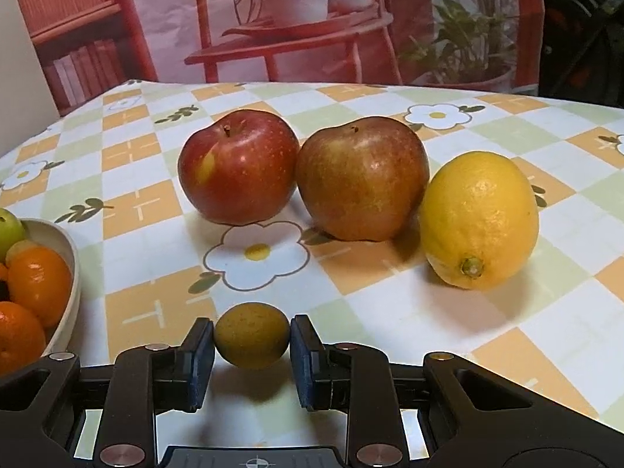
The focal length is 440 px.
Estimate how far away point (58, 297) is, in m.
0.19
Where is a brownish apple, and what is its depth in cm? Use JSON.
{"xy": [360, 178], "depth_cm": 18.7}
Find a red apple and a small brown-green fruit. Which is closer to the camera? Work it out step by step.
Red apple: at (237, 166), depth ≈ 21.5 cm
Small brown-green fruit: at (252, 334), depth ≈ 13.2 cm
Compare the depths: 13.2 < 21.5
Closer to the camera: small brown-green fruit
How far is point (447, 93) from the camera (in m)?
0.37
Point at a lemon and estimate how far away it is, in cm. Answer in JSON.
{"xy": [477, 219], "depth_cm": 15.0}
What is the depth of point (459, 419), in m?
0.06
